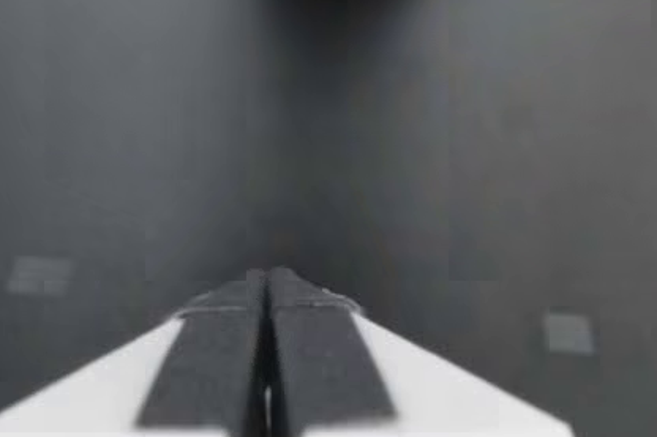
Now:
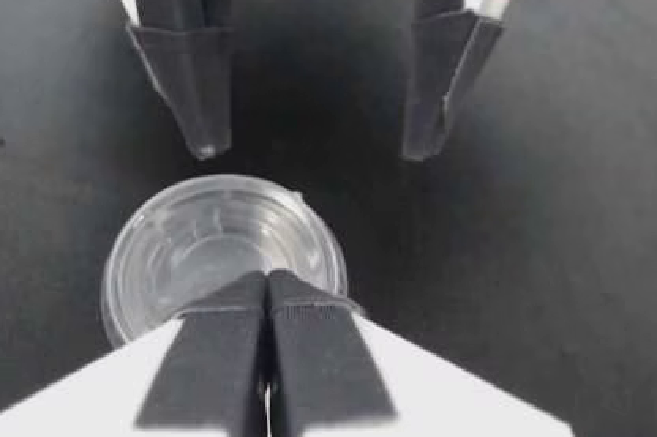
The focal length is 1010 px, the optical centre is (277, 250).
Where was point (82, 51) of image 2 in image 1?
[199, 240]
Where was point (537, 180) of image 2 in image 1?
[452, 335]
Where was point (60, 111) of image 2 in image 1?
[184, 269]
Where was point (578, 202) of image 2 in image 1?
[474, 349]
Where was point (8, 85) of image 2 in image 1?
[155, 253]
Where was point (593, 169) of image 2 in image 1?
[484, 333]
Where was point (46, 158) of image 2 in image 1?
[174, 293]
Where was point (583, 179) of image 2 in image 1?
[478, 337]
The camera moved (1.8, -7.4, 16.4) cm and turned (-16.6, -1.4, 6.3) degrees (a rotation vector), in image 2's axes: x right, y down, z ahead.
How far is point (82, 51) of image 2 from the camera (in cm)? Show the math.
Same point in image 1: (199, 240)
Lens distortion: small
Corrected for the turn = (199, 240) rotated by (16.6, 1.4, -6.3) degrees = (204, -53)
Parallax in x = 204 - 82 = 122 px
Pixels from centre = 204 - 277 = -73 px
Depth = (focal length * move right - pixels from centre * move ahead) / parallax = (1010 * 1.8 - (-73) * 16.4) / 122 = (1818 - (-1197.2)) / 122 = 3015.2 / 122 = 24.7 cm
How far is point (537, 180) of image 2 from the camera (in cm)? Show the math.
Same point in image 1: (452, 335)
Lens distortion: small
Corrected for the turn = (452, 335) rotated by (16.6, 1.4, -6.3) degrees = (474, 18)
Parallax in y = 18 - 180 = -162 px
Pixels from centre = 18 - 250 = -232 px
Depth = (focal length * move down - pixels from centre * move ahead) / parallax = (1010 * (-7.4) - (-232) * 16.4) / (-162) = (-7474 - (-3804.8)) / (-162) = -3669.2 / (-162) = 22.6 cm
